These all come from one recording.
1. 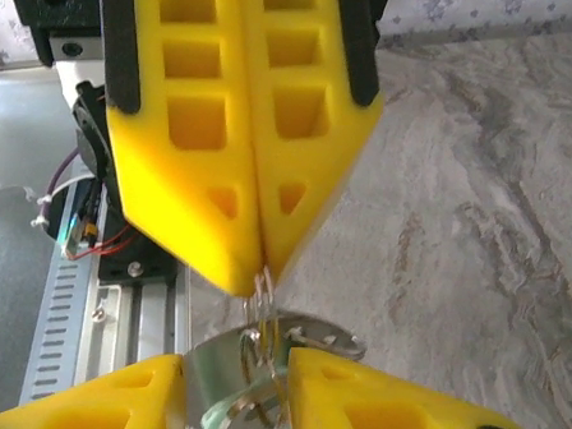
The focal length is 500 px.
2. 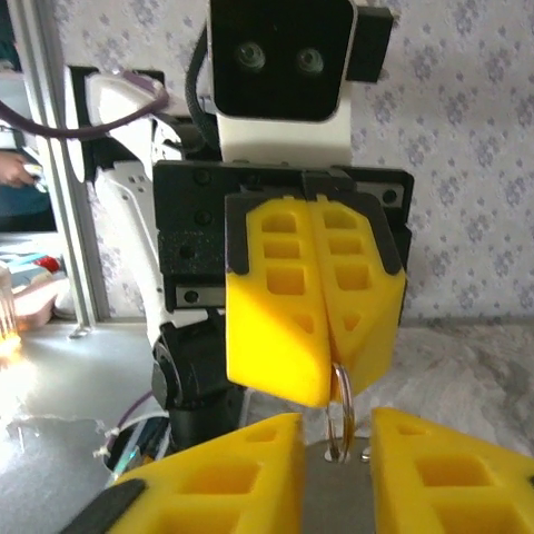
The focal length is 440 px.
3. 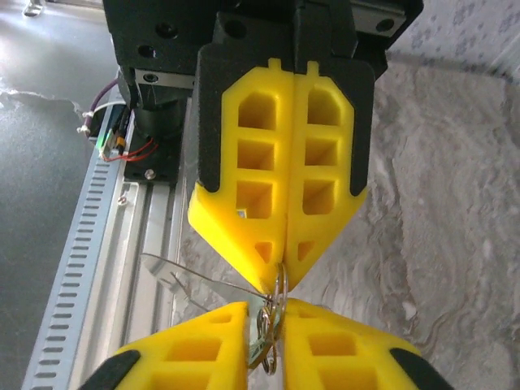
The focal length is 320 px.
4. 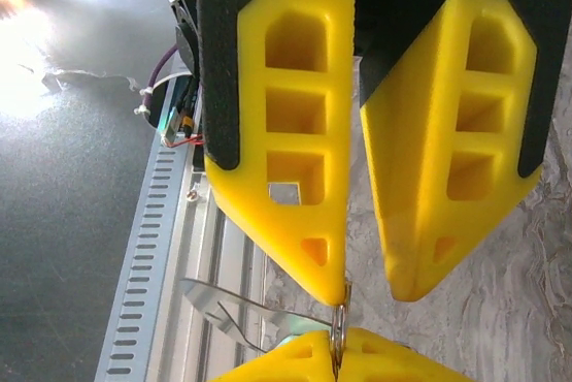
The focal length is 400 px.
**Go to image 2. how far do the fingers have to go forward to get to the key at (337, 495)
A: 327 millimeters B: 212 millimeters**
B

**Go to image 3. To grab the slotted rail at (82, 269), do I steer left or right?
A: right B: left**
B

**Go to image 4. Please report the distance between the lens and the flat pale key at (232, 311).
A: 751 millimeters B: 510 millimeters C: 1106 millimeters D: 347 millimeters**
D

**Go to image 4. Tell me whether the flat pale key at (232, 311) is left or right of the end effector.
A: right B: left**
B

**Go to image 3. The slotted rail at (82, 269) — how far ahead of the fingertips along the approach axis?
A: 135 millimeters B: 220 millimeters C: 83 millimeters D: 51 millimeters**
B

